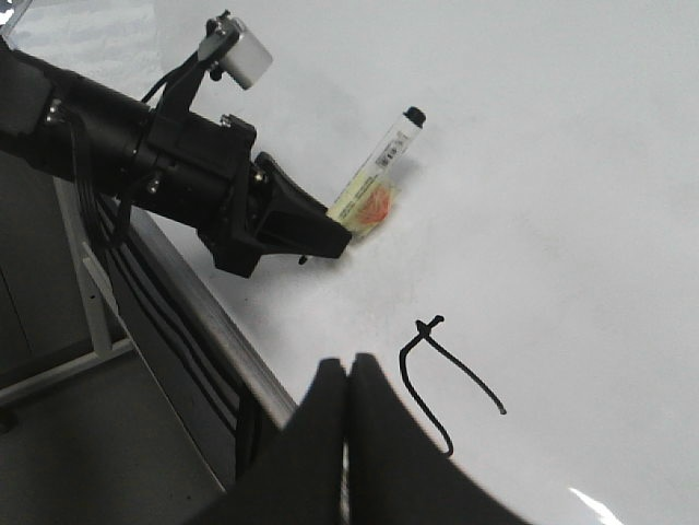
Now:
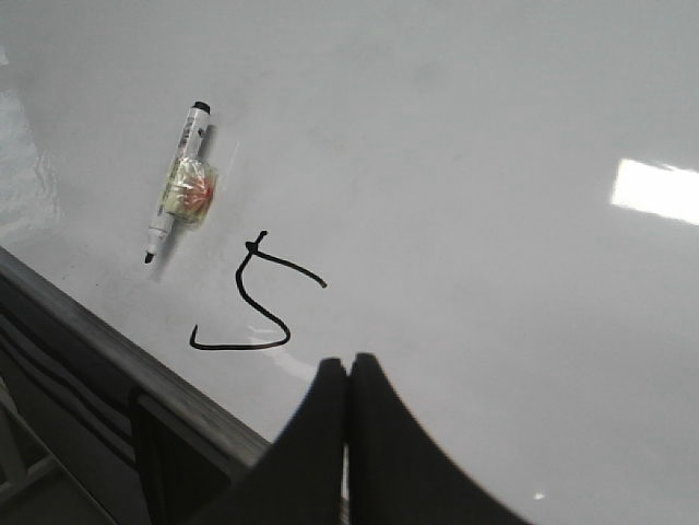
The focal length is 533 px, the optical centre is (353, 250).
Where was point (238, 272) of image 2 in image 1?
[403, 352]
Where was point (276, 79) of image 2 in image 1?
[488, 131]
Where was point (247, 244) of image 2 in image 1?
[418, 323]
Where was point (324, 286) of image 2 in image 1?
[503, 412]
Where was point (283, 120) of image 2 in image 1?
[487, 188]
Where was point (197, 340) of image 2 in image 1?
hidden
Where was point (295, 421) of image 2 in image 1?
on the gripper
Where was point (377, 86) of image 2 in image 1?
[621, 190]
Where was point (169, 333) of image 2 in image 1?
hidden
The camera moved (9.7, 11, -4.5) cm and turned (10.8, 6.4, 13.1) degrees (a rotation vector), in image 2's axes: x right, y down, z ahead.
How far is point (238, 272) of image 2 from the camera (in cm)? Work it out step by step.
Match in image 1: (403, 352)
Lens distortion: small
Without the rotation = (403, 352) rotated by (-10.8, -6.4, -13.1) degrees = (379, 451)
Parallax in y = 451 − 272 = 179 px
Pixels from centre = 451 − 250 = 201 px
Depth = (focal length × move down − pixels from centre × move ahead) ÷ parallax = (533 × 11 − 201 × (-4.5)) ÷ 179 = (5863 − (-904.5)) ÷ 179 = 6767.5 ÷ 179 = 37.8 cm
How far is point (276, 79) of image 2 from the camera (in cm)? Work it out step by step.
Match in image 1: (488, 131)
Lens distortion: small
Without the rotation = (488, 131) rotated by (-10.8, -6.4, -13.1) degrees = (406, 214)
Parallax in y = 214 − 79 = 135 px
Pixels from centre = 214 − 250 = -36 px
Depth = (focal length × move down − pixels from centre × move ahead) ÷ parallax = (533 × 11 − (-36) × (-4.5)) ÷ 135 = (5863 − 162) ÷ 135 = 5701 ÷ 135 = 42.2 cm
